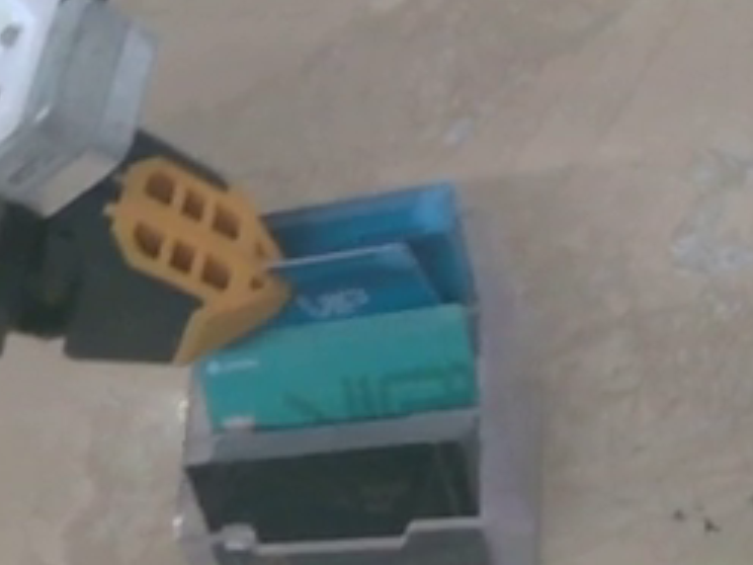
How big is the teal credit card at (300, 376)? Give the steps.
True span ≈ 8.8 cm
Edges: (203, 390), (470, 353)
Span in pixels = √((470 - 203)² + (390 - 353)²) = 270 px
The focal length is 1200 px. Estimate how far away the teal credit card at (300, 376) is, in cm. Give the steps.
Depth = focal length × true span / span in pixels = 1200 × 8.8 / 270 = 39.1 cm
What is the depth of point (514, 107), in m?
0.492
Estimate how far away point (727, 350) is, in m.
0.387
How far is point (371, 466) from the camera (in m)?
0.356
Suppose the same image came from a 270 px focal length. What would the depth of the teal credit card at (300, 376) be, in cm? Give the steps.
Depth = focal length × true span / span in pixels = 270 × 8.8 / 270 = 8.8 cm
